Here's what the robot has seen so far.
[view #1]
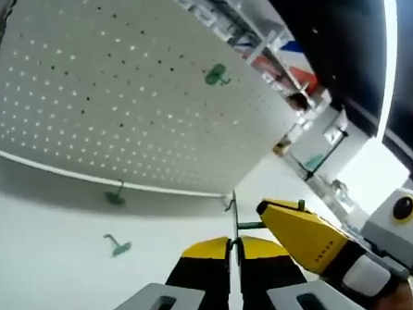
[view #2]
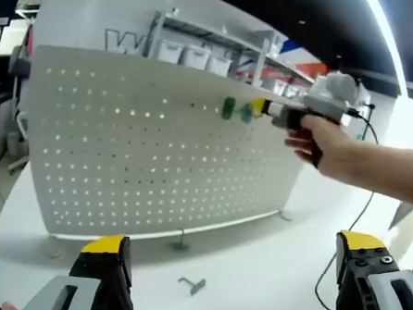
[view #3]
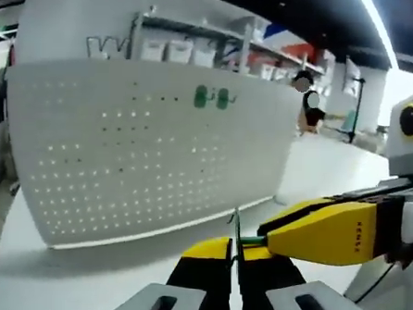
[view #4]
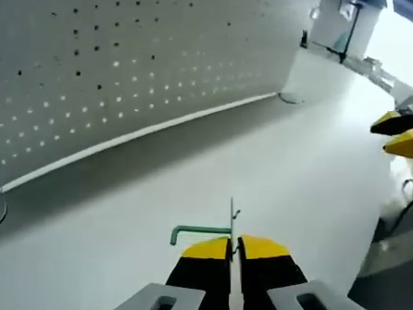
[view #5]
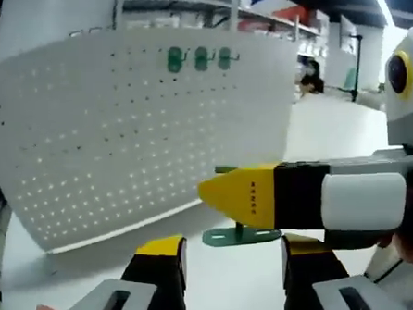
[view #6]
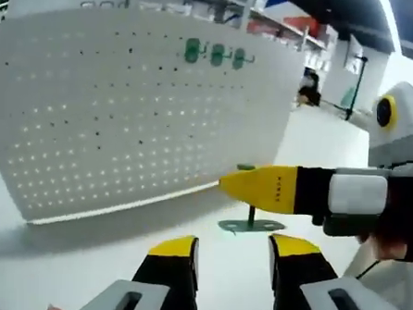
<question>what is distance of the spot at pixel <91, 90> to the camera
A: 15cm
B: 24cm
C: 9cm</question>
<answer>B: 24cm</answer>
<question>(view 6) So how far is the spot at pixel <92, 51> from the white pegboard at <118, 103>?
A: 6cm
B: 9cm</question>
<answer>B: 9cm</answer>
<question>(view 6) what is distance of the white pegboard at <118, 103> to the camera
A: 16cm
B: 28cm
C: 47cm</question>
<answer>B: 28cm</answer>
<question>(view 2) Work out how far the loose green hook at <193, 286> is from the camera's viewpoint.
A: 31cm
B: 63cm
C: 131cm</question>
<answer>A: 31cm</answer>
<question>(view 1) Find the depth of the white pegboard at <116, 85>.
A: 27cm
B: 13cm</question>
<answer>A: 27cm</answer>
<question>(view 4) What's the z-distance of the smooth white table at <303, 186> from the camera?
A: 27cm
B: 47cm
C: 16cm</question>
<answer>A: 27cm</answer>
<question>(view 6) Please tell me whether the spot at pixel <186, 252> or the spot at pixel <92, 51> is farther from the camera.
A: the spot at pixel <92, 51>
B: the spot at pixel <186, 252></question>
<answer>A: the spot at pixel <92, 51></answer>
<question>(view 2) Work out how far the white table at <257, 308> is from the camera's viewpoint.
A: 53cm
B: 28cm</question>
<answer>B: 28cm</answer>
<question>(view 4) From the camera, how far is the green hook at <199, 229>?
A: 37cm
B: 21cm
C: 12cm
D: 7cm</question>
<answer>B: 21cm</answer>
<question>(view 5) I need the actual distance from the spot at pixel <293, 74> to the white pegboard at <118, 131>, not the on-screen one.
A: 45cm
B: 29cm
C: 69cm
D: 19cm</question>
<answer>A: 45cm</answer>
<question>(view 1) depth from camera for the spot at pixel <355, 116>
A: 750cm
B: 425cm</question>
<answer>B: 425cm</answer>
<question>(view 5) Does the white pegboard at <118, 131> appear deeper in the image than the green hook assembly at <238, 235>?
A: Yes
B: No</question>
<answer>A: Yes</answer>
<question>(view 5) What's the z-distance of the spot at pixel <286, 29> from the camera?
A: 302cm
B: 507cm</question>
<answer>A: 302cm</answer>
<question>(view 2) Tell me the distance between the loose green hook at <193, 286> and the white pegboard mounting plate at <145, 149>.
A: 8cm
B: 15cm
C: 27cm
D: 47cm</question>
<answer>C: 27cm</answer>
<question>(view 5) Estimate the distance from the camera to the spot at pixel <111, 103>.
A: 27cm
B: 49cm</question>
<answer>A: 27cm</answer>
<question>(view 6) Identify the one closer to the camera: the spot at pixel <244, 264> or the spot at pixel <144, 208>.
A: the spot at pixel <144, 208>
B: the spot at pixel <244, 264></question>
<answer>B: the spot at pixel <244, 264></answer>
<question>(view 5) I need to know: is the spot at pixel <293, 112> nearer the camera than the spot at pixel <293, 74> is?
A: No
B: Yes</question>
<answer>A: No</answer>
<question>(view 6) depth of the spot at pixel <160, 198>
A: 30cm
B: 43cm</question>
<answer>B: 43cm</answer>
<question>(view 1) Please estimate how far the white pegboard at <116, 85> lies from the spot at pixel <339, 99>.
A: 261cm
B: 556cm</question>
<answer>B: 556cm</answer>
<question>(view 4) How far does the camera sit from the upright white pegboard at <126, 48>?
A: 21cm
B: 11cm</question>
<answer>A: 21cm</answer>
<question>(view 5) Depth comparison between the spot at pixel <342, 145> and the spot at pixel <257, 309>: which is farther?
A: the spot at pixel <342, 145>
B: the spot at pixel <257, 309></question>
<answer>A: the spot at pixel <342, 145></answer>
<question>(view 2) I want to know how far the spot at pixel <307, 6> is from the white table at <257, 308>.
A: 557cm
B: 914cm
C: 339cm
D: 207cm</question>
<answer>C: 339cm</answer>
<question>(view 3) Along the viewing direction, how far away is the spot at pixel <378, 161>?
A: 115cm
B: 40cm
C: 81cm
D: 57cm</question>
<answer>A: 115cm</answer>
